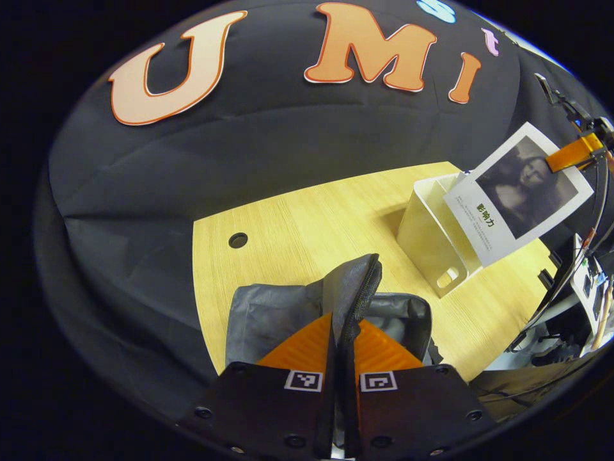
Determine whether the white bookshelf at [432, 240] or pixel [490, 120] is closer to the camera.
The white bookshelf at [432, 240] is closer to the camera.
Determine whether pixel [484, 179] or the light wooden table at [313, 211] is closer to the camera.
Pixel [484, 179] is closer to the camera.
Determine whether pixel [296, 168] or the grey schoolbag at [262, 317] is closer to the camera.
The grey schoolbag at [262, 317] is closer to the camera.
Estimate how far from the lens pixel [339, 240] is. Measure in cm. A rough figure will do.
Around 55 cm.
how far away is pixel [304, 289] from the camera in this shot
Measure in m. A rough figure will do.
Approximately 0.41 m.
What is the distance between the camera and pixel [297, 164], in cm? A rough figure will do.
I'd estimate 59 cm.
